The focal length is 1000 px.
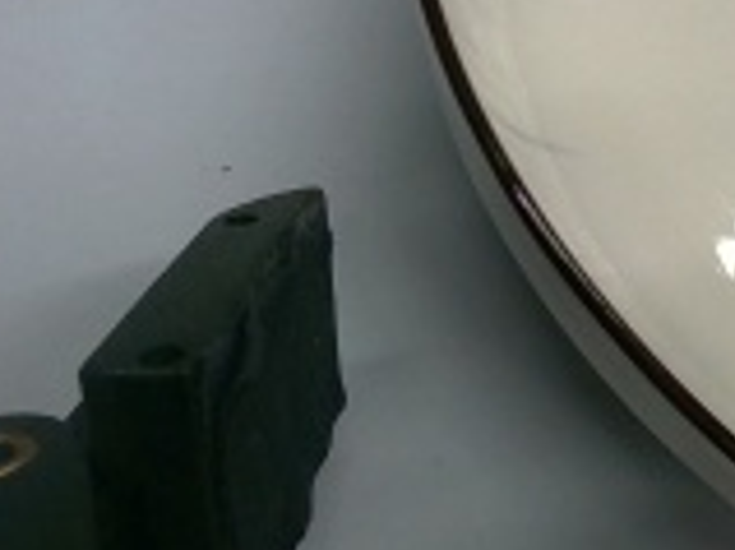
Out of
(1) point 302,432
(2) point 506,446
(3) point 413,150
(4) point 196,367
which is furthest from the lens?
(3) point 413,150

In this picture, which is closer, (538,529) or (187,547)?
(187,547)

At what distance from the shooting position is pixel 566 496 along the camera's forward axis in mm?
110

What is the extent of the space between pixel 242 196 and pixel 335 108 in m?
0.019

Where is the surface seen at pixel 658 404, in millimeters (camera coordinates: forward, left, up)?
(87, -26, -12)

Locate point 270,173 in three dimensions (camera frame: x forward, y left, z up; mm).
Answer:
(128, 11, 12)

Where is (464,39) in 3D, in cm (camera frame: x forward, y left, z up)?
(12.6, -1.3, 3.0)

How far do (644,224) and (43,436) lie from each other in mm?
89

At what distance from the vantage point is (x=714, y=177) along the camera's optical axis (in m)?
0.142

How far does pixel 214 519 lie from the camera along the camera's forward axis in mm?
70

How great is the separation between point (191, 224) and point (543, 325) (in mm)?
43

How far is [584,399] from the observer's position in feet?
0.387

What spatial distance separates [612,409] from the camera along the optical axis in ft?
0.387

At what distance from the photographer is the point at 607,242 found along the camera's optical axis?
13.1 centimetres

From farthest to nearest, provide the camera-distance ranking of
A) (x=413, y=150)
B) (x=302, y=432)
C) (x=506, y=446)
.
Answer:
1. (x=413, y=150)
2. (x=506, y=446)
3. (x=302, y=432)

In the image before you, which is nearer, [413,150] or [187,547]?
[187,547]

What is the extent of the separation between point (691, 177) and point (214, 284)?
8.7 cm

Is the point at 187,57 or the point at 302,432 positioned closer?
the point at 302,432

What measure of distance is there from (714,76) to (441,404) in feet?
0.254

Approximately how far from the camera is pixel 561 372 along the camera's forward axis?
119 millimetres

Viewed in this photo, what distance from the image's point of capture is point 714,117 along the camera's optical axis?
0.490ft

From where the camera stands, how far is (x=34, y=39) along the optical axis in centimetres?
13.2

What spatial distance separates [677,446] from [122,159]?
2.85 inches
